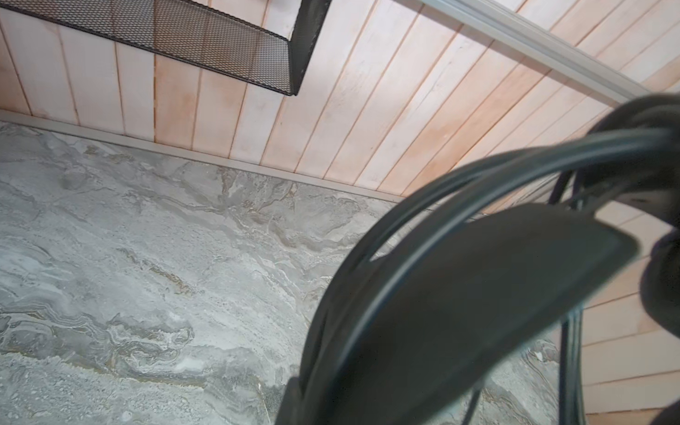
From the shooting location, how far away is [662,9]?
52.3 cm

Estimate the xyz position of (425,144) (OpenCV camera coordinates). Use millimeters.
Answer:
(175, -133, 678)

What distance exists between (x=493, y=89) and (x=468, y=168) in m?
0.596

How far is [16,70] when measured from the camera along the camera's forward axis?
415mm

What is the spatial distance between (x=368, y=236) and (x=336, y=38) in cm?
45.3

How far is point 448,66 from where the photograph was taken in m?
0.543

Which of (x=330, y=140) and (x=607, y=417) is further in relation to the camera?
(x=607, y=417)

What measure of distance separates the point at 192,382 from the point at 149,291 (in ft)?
0.429

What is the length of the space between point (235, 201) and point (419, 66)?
14.98 inches

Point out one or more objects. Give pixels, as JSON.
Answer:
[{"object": "headband", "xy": [451, 304]}, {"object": "black mesh basket", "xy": [116, 10]}]

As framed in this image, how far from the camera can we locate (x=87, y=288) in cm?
37.7

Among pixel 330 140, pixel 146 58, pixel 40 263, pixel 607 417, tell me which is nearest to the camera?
pixel 40 263

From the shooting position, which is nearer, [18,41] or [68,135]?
[18,41]

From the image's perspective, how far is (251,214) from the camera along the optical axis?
0.548m

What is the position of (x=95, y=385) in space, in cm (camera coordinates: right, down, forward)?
(-28.7, 19.0, 33.6)

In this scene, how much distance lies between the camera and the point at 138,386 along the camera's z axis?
35.5cm

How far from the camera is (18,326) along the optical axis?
328mm

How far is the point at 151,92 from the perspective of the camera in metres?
0.482
